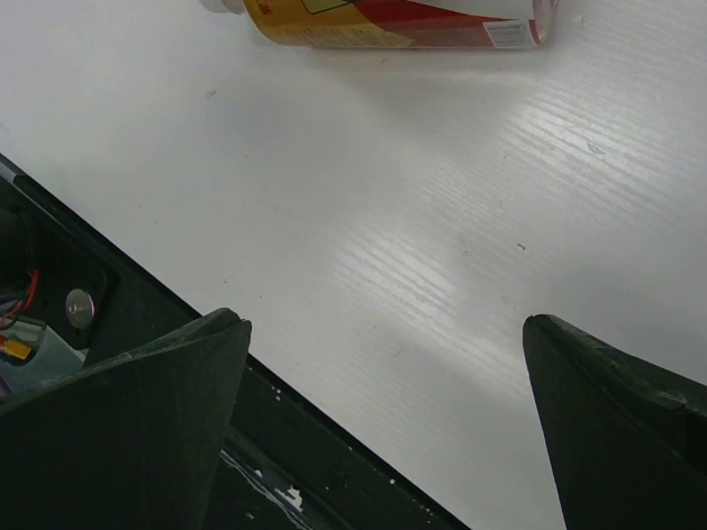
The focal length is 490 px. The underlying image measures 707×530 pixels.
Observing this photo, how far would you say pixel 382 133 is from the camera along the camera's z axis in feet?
0.869

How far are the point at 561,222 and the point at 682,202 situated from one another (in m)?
0.052

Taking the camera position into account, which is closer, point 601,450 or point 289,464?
point 601,450

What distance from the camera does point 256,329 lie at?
0.311 m

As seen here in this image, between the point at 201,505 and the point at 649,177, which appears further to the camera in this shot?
the point at 649,177

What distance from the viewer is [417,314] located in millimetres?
262

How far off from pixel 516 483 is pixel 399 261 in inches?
5.14

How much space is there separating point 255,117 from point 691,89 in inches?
9.11

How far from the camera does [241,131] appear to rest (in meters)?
0.307

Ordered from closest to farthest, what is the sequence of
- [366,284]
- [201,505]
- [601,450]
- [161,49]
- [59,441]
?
[59,441]
[601,450]
[201,505]
[366,284]
[161,49]

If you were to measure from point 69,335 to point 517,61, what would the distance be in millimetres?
364

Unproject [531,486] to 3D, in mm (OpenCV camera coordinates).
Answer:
(91, 113, 240)

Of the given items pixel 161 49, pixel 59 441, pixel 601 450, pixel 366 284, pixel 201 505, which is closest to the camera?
pixel 59 441

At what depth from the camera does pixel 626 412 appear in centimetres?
8.2

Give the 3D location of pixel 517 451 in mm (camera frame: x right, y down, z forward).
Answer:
(84, 96, 242)

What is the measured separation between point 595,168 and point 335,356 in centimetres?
17.2

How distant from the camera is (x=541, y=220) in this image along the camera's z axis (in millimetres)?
230

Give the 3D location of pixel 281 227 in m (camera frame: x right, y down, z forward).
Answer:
(-0.043, -0.023, 0.298)

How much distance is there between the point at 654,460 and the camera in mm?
73

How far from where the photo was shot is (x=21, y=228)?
0.377m

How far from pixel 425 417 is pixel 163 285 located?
201mm

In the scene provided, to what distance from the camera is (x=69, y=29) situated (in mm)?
370

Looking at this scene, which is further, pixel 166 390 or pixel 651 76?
pixel 651 76
